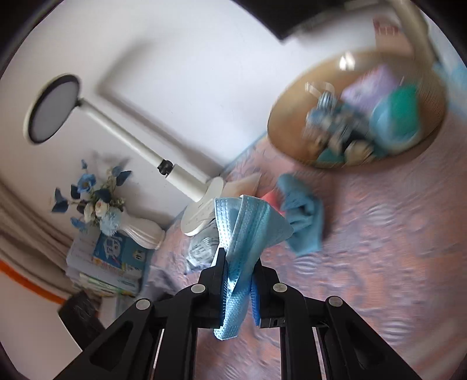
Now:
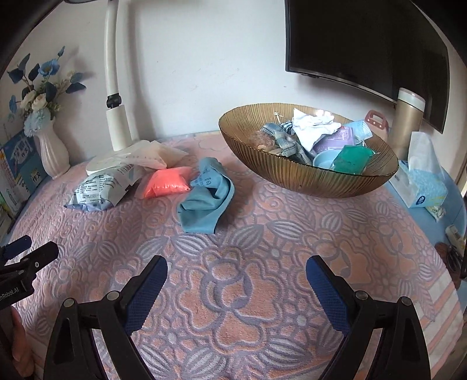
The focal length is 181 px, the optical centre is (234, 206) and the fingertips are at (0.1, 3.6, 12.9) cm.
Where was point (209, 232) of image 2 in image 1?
[317, 249]
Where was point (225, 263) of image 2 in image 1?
[340, 270]
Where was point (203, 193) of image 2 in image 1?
[296, 214]
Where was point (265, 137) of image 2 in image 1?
[316, 130]
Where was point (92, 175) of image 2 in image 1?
[194, 239]
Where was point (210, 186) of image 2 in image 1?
[299, 205]
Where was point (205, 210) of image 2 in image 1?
[305, 228]
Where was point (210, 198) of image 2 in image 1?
[304, 216]
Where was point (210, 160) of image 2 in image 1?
[286, 179]
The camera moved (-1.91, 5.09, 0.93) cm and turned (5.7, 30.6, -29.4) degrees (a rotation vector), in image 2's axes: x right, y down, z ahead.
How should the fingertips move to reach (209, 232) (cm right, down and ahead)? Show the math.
Match in image 1: (317, 249)
Lens distortion: too large to triangulate
Estimated depth ~ 17.0 cm
Right of the camera = (x - centre x) * depth / focal length = (209 - 234) * 17.0 / 181 = -2.3 cm
Down from the camera = (y - centre y) * depth / focal length = (232 - 206) * 17.0 / 181 = 2.4 cm
Offset = (right, down, depth) - fingertips = (-2.3, 2.4, 17.0) - (0.1, 3.6, 12.9) = (-2.4, -1.2, 4.1) cm
Between the fingers? no
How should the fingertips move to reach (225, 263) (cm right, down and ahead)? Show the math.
Match in image 1: (340, 270)
Lens distortion: too large to triangulate
Estimated depth ~ 15.4 cm
Right of the camera ~ -0.8 cm
Down from the camera ~ 5.0 cm
Offset = (right, down, depth) - fingertips = (-0.8, 5.0, 15.4) - (0.1, 3.6, 12.9) = (-0.9, 1.4, 2.5) cm
Between the fingers? no
